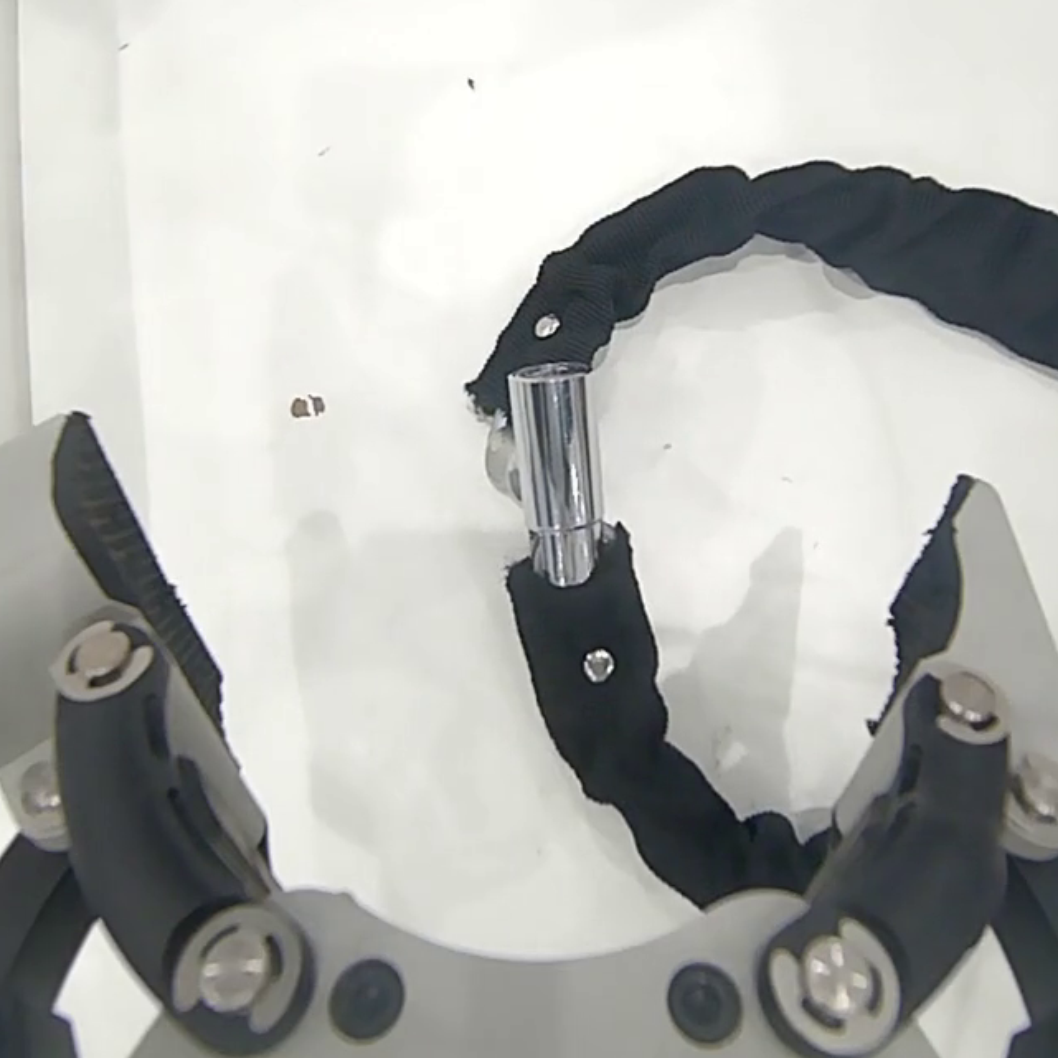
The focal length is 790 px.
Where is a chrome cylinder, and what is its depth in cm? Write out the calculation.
Position in the image: (548, 396)
Opposite edges: (545, 366), (570, 584)
Size in the image = √((570 - 545)² + (584 - 366)²) = 219 px
True size ≈ 4.9 cm
Depth = focal length · true size / size in the image = 790 · 4.9 / 219 = 17.7 cm
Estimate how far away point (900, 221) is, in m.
0.19
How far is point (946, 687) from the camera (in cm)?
8.5
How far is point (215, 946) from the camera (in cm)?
6.0
